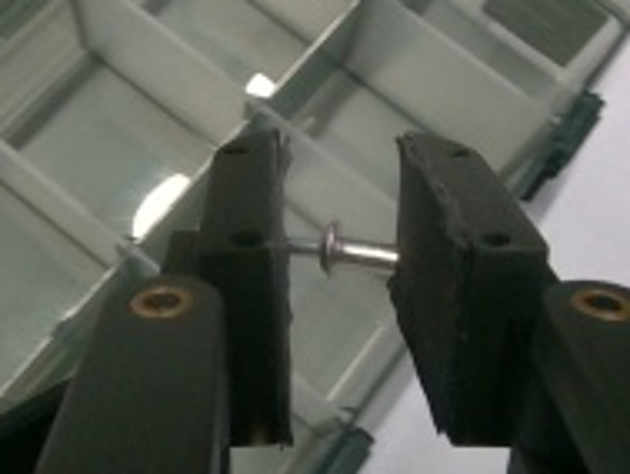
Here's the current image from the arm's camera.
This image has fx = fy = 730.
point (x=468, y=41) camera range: 0.248 m.
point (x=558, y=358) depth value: 0.074 m.
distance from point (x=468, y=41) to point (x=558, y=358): 0.193 m.
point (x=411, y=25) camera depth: 0.199 m.
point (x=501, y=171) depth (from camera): 0.225 m.
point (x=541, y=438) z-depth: 0.081 m.
